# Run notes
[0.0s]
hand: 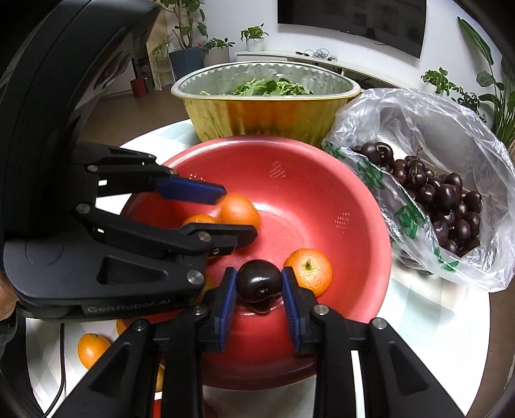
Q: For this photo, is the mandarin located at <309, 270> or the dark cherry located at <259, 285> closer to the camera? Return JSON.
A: {"answer": "dark cherry"}
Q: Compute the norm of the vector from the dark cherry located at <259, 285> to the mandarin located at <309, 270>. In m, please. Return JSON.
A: {"answer_m": 0.041}
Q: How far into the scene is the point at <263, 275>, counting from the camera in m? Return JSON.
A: {"answer_m": 0.111}
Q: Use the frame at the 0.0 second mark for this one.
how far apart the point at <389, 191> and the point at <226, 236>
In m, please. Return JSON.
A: {"answer_m": 0.133}
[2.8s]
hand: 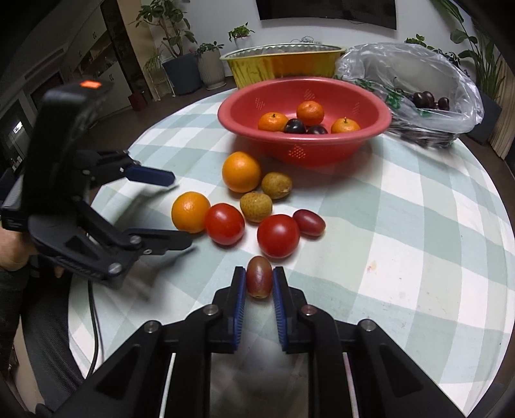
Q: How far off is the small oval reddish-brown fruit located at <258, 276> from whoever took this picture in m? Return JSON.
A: {"answer_m": 0.121}
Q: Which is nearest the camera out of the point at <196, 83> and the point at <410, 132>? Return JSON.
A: {"answer": "point at <410, 132>"}
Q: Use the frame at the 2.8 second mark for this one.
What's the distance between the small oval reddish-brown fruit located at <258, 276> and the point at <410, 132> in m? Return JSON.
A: {"answer_m": 0.280}
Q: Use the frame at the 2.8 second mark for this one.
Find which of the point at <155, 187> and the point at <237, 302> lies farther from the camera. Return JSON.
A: {"answer": "point at <155, 187>"}
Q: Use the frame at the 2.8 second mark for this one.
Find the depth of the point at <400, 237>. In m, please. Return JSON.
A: {"answer_m": 0.138}
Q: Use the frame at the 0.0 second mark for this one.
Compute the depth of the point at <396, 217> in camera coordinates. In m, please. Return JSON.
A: {"answer_m": 0.133}
